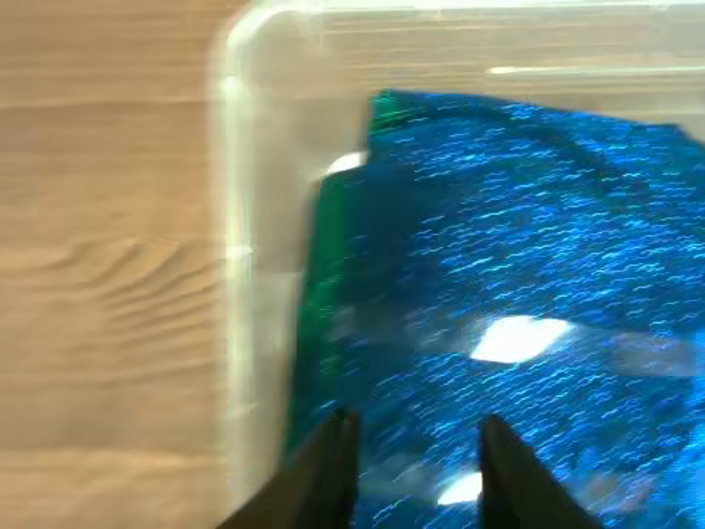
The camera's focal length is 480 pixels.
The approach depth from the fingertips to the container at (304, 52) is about 25.9 cm.
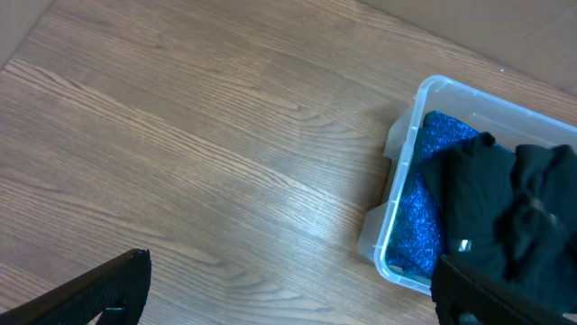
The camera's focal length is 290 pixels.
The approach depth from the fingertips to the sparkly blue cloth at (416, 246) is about 20.6 cm.
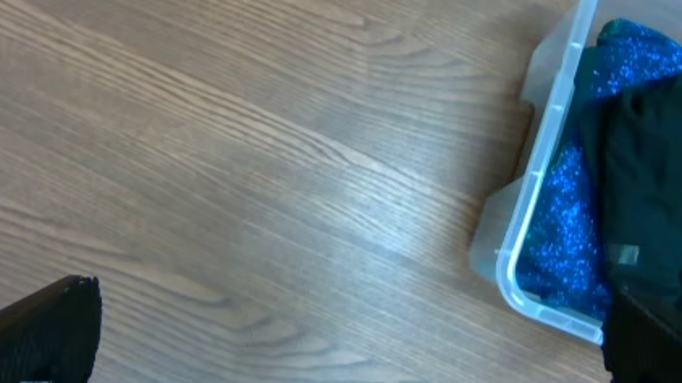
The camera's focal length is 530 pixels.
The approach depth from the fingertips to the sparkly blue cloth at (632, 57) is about 30.5 cm.
